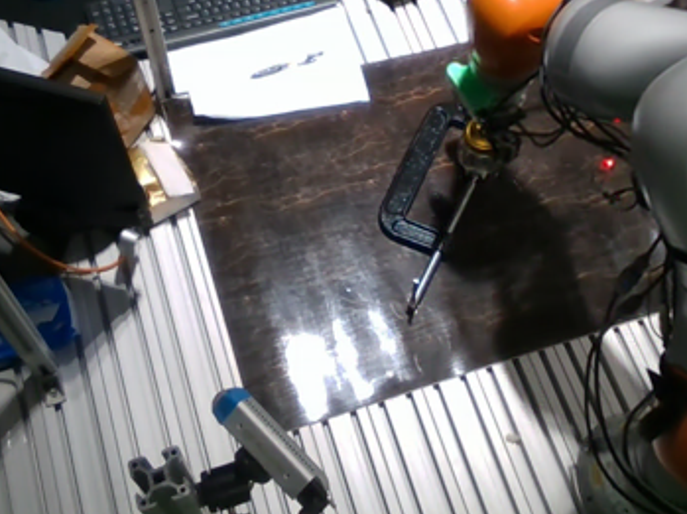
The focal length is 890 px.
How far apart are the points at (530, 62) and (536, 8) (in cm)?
7.9
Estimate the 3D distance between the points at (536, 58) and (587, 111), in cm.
17.8
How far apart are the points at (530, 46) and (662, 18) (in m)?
0.22
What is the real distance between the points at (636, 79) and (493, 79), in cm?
31.9
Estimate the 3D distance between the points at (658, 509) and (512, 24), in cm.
64.3
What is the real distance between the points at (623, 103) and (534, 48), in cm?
20.4
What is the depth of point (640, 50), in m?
0.91
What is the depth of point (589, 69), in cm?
94.0
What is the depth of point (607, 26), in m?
0.94
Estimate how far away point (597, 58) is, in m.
0.93
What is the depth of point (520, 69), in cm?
116.0
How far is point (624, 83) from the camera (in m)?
0.93
